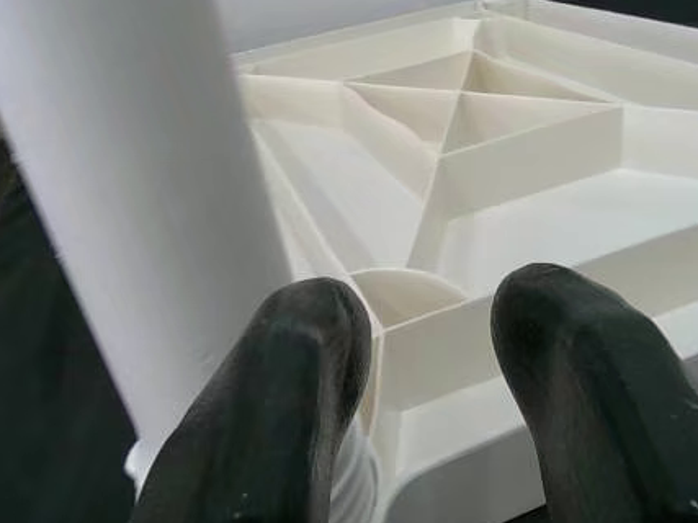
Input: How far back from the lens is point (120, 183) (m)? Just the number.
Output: 0.089
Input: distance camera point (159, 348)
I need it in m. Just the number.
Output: 0.098
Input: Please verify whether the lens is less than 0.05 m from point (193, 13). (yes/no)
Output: No.
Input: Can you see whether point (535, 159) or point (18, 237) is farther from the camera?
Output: point (18, 237)
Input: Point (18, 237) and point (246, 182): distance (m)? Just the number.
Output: 0.350
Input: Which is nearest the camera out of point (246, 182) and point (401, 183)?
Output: point (246, 182)
